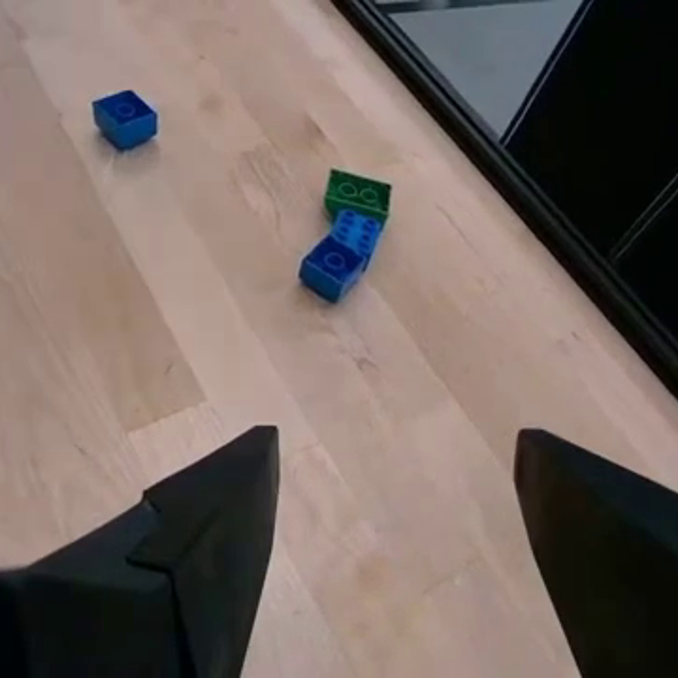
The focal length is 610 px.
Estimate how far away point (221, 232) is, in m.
0.419
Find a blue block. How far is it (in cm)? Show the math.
Location: (125, 115)
Edges: (114, 94), (139, 144)
Size in pixels = sqrt((139 - 114)**2 + (144 - 94)**2) = 56 px
Real size ~ 3.9 cm
Distance = focal length * real size / size in pixels = 610 * 3.9 / 56 = 42.5 cm
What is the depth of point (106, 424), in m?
0.328
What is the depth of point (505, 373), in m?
0.412
